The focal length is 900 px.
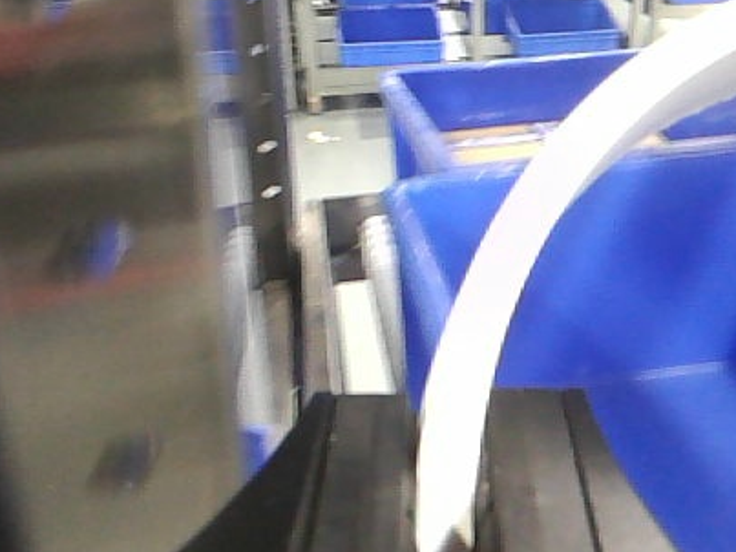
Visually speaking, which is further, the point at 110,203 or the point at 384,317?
the point at 384,317

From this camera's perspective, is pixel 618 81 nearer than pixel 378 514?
No

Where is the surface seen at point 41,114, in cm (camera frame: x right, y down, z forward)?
(-5.6, -2.8, 16.0)

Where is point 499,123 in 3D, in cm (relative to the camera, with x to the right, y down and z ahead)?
(15.1, -17.4, 101.5)

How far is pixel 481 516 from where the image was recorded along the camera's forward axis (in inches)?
3.65

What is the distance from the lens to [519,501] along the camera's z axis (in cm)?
8.7

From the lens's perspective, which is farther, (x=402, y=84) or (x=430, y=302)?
(x=402, y=84)

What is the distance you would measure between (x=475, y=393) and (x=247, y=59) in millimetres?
748

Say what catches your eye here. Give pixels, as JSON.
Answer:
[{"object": "white curved band", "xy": [539, 191]}]

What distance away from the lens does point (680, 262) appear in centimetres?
60.6

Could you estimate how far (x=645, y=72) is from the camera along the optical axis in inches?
4.30

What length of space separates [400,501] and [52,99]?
0.104 meters

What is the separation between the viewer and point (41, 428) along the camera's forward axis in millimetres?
192

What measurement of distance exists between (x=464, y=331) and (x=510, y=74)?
0.931 m

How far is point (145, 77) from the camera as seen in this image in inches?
6.28

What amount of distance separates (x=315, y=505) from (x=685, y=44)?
70mm

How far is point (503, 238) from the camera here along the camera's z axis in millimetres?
111

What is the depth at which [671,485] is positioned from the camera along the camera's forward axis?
530 mm
